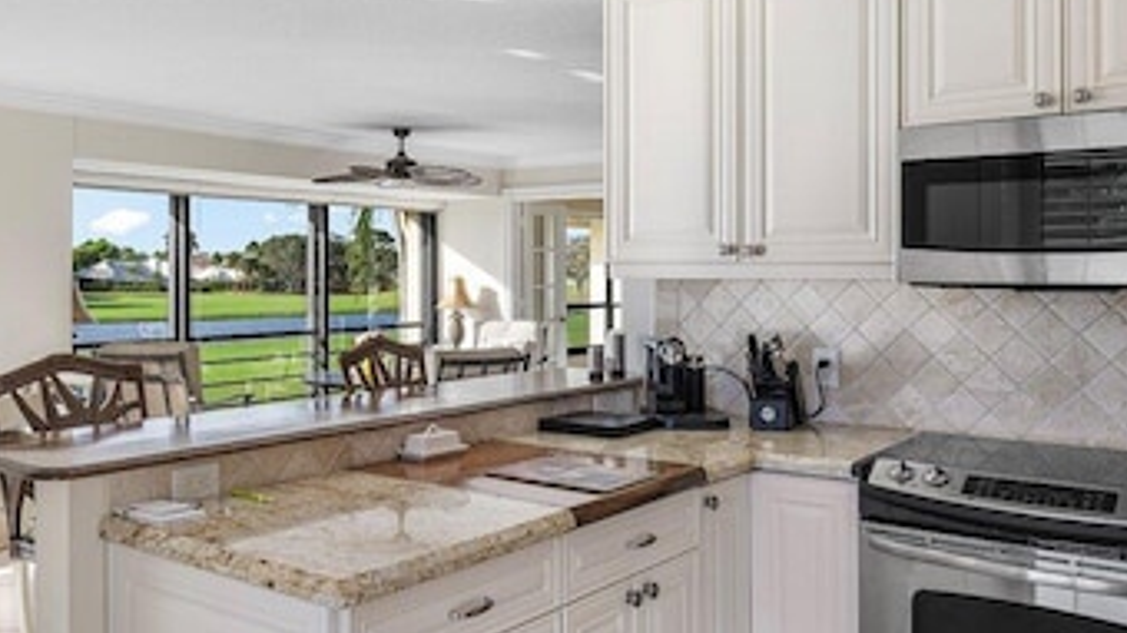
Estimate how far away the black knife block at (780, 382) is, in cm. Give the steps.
Opposite edges: (774, 334), (778, 431)
True size ≈ 30.4 cm
Apparent size = √((778 − 774)² + (431 − 334)²) = 97 px
Focal length ≈ 1040 px
Depth = focal length × true size / apparent size = 1040 × 30.4 / 97 = 325.9 cm
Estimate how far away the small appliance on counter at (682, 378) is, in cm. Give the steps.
Opposite edges: (679, 338), (679, 429)
True size ≈ 30.1 cm
Apparent size = 429 − 338 = 91 px
Depth = focal length × true size / apparent size = 1040 × 30.1 / 91 = 344.0 cm
